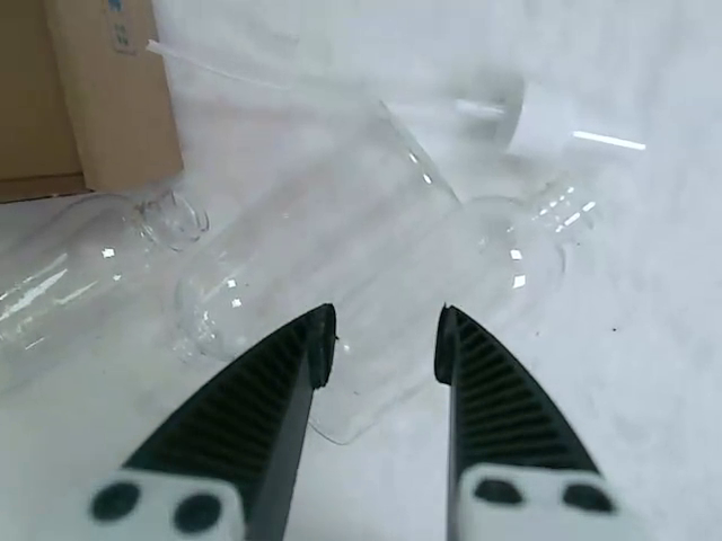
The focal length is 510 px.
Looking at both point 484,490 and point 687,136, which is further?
point 687,136

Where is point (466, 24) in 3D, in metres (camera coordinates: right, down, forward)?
(0.031, -0.081, 0.168)

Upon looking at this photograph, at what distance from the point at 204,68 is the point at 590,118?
0.133 m

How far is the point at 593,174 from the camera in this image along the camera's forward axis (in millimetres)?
179

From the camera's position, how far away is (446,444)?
0.216 m

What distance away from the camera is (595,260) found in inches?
7.41

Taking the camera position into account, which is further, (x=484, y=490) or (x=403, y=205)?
(x=403, y=205)

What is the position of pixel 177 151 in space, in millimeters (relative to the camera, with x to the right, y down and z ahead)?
(-69, -42, 181)

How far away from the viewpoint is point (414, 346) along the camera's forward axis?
0.203 metres

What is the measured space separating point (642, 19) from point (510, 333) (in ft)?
0.381

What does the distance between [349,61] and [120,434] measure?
181 mm

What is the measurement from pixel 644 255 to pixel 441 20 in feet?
0.361

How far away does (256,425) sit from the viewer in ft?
0.313

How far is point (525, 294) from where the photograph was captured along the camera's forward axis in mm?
194

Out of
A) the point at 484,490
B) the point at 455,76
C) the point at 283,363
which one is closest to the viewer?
the point at 484,490

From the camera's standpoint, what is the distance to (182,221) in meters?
0.192

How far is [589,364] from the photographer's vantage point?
20.1 centimetres

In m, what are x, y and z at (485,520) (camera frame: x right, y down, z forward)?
(0.016, 0.034, 0.070)

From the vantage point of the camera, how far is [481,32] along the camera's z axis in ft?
0.552

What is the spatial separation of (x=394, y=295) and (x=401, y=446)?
0.069 m

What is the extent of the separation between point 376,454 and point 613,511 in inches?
6.21

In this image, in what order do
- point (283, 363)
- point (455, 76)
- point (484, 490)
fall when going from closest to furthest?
point (484, 490) → point (283, 363) → point (455, 76)
